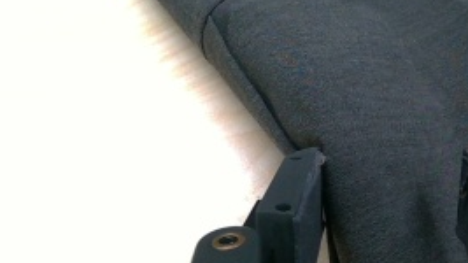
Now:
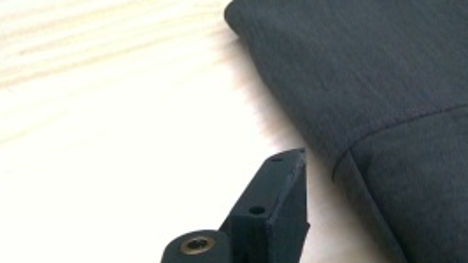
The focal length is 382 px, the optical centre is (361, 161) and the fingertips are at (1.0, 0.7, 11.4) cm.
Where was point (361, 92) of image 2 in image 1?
out of view
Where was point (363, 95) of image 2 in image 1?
out of view
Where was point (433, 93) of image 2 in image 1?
out of view
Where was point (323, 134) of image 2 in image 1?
[188, 7]
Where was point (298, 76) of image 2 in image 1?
out of view
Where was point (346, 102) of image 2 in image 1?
out of view
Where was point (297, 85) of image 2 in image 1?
out of view
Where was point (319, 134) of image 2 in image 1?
[185, 9]
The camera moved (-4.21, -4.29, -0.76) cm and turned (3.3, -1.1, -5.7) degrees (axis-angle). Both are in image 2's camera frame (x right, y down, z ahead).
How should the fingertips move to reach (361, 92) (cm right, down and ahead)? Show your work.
In image 1: out of view, so can't triangulate
Depth ≈ 17.6 cm
Right of the camera = (x − centre x) × depth / focal length = (361 − 361) × 17.6 / 382 = 0.0 cm
Down from the camera = (y − centre y) × depth / focal length = (92 − 161) × 17.6 / 382 = -3.2 cm
Offset = (right, down, depth) − fingertips = (0.0, -3.2, 17.6) − (1.0, 0.7, 11.4) = (-1.0, -3.9, 6.2) cm
Would the fingertips close on that exact spot? no
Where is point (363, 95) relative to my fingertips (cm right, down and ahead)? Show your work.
In image 1: out of view, so can't triangulate
Depth ≈ 17.5 cm
Right of the camera = (x − centre x) × depth / focal length = (363 − 361) × 17.5 / 382 = 0.1 cm
Down from the camera = (y − centre y) × depth / focal length = (95 − 161) × 17.5 / 382 = -3.0 cm
Offset = (right, down, depth) − fingertips = (0.1, -3.0, 17.5) − (1.0, 0.7, 11.4) = (-0.9, -3.7, 6.1) cm
Would the fingertips close on that exact spot? no
